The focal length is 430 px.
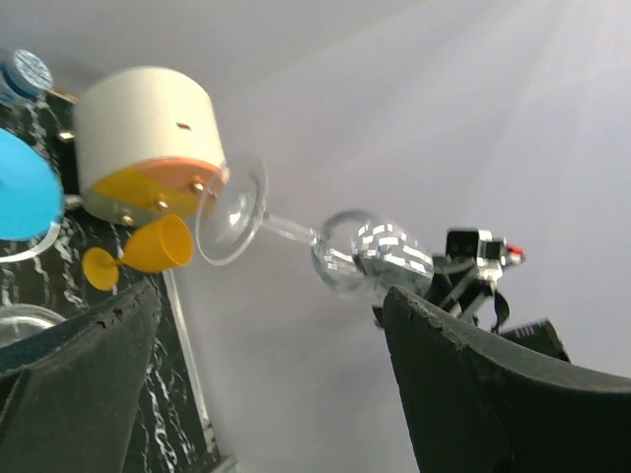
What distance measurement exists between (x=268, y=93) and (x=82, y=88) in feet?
1.191

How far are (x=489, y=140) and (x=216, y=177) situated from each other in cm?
45.4

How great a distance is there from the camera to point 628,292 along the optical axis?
2.126 ft

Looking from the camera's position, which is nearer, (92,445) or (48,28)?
(92,445)

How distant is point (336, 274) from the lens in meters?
0.307

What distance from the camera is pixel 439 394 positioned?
9.9cm

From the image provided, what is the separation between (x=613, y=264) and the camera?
25.88 inches

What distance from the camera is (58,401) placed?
76 mm

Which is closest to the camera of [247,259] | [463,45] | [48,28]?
[48,28]

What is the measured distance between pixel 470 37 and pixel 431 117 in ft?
0.488

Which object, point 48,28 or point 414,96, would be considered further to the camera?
point 414,96

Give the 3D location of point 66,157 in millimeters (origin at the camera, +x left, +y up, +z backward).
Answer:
(431, 138, -700)

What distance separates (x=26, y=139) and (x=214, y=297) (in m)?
0.462

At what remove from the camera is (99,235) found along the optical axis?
71.8 centimetres

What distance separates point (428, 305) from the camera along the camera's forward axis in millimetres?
119

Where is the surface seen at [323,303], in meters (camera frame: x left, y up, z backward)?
(-0.015, -0.128, -0.828)

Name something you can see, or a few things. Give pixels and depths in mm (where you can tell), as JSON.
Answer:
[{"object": "cylinder", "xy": [146, 138], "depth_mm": 597}, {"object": "small blue-capped bottle", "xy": [18, 77], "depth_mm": 581}, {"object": "held glass", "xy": [299, 235]}]

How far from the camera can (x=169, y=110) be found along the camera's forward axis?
62.5cm
